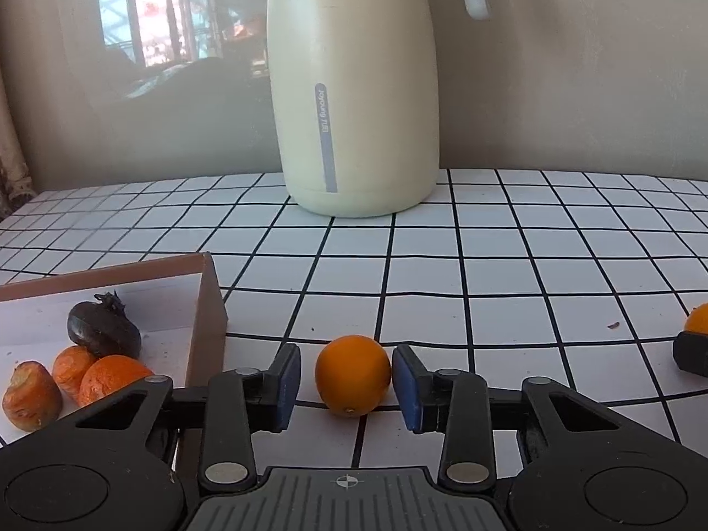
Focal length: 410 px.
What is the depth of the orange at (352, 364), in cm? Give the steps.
Real size ≈ 3.3 cm
Edge pixels: (352, 335), (352, 416)
Size in pixels = 416 - 335 = 81 px
Distance from the camera = focal length × real size / size in pixels = 410 × 3.3 / 81 = 16.7 cm
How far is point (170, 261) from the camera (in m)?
0.192
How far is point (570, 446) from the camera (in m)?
0.062
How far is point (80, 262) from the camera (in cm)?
30.4
